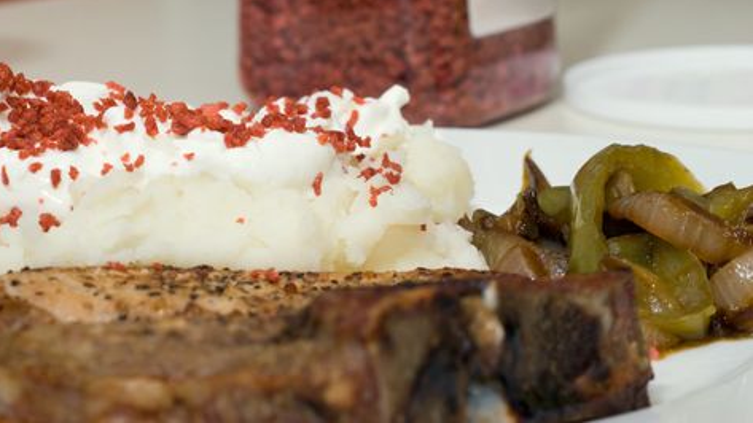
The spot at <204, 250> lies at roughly 0.454 m from the camera.
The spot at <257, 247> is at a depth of 0.457 m.
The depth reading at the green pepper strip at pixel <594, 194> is 0.472 m.
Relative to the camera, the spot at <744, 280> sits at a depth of 0.456 m.
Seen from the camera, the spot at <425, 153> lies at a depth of 0.501 m.
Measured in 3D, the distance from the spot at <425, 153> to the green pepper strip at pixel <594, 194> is 0.044 m.
